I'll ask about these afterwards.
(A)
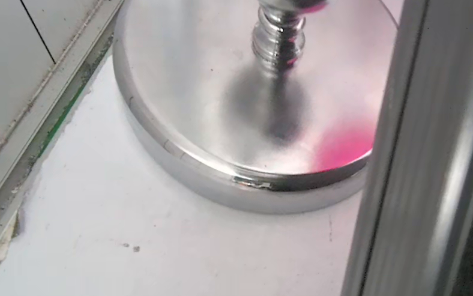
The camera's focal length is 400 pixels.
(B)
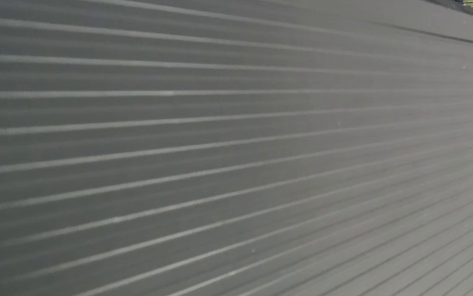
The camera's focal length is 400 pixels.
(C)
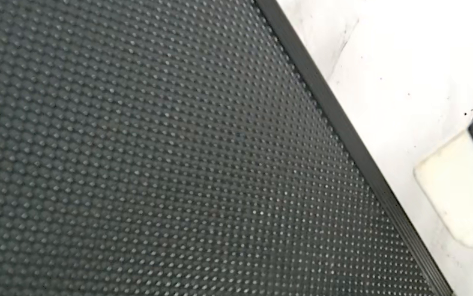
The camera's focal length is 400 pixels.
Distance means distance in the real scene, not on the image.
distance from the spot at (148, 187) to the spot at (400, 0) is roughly twenty centimetres
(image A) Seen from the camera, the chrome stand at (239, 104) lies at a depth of nineteen centimetres.
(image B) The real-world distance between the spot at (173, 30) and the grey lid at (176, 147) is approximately two centimetres.
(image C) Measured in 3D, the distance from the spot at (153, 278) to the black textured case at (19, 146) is four centimetres.
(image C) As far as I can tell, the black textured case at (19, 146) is nine centimetres from the camera.
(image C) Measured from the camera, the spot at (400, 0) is twenty-three centimetres away.
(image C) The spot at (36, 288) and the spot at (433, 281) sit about eleven centimetres from each other.
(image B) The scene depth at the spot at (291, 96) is ten centimetres.
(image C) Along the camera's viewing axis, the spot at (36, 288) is nine centimetres out.
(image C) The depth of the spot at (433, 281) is twelve centimetres.
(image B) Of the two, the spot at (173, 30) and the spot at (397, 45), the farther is the spot at (397, 45).
